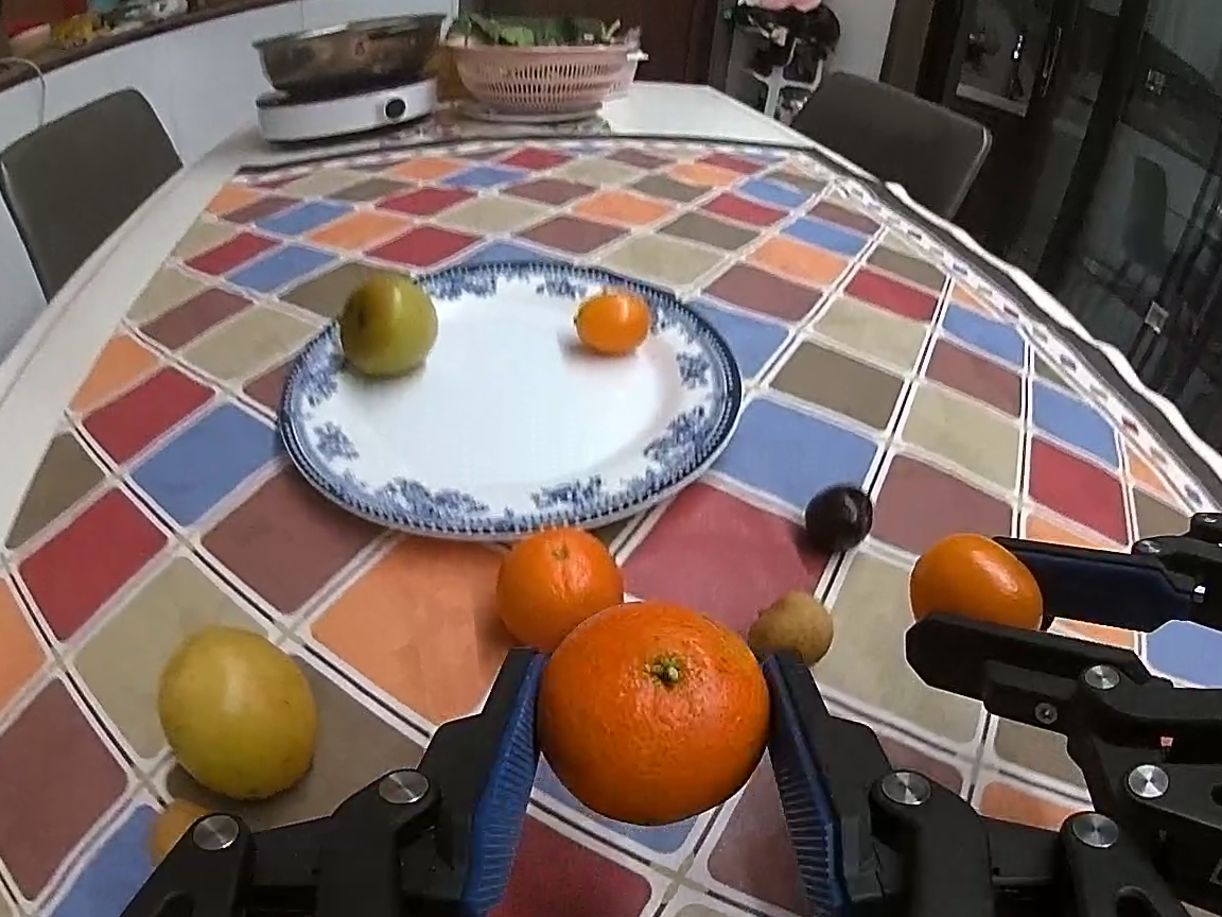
Imagine a barrier running down the left edge of the frame. Which would be nearer to it sideways, the yellow-green fruit at (239, 720) or the orange at (651, 701)? -> The yellow-green fruit
Which would survive longer if the image were gradually cropped from the right: the yellow-green fruit at (239, 720) or the orange at (651, 701)? -> The yellow-green fruit
